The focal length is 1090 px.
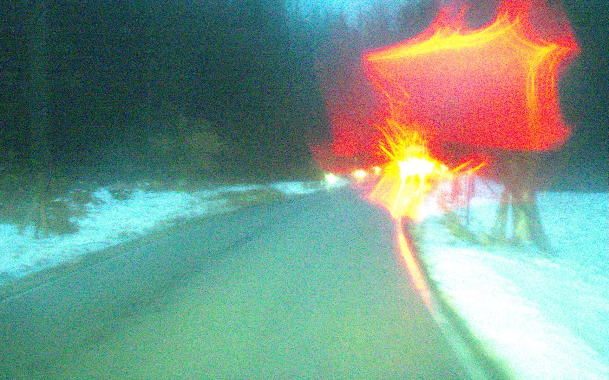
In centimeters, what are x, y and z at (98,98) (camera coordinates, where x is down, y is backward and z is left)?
(-554, -6935, 1302)

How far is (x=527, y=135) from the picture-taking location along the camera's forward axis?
24679 millimetres

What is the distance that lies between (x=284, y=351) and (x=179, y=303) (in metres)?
3.42

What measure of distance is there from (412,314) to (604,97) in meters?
13.2

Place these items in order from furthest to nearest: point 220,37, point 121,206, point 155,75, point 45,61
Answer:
point 220,37 > point 155,75 > point 45,61 > point 121,206

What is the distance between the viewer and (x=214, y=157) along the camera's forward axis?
155 feet

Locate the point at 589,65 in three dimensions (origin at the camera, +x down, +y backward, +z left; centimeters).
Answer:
(-234, -2120, -560)

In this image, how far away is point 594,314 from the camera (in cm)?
1204

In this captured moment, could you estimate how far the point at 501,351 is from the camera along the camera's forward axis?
9319 millimetres

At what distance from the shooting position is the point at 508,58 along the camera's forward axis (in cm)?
2525

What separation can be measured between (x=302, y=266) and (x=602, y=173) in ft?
169

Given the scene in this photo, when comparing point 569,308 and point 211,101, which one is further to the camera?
point 211,101

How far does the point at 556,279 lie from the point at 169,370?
8276 millimetres

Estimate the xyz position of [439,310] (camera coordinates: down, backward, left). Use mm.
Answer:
(1331, -11672, -1470)

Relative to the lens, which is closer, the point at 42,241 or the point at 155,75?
the point at 42,241

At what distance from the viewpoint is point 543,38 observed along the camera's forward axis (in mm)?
23506

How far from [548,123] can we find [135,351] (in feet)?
50.2

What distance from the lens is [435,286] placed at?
46.0 ft

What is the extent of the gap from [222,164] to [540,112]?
24265 millimetres

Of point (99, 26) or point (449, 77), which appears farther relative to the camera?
point (99, 26)

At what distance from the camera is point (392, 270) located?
52.3 ft

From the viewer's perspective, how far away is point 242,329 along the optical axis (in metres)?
10.4

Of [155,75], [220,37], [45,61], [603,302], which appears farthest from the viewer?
[220,37]
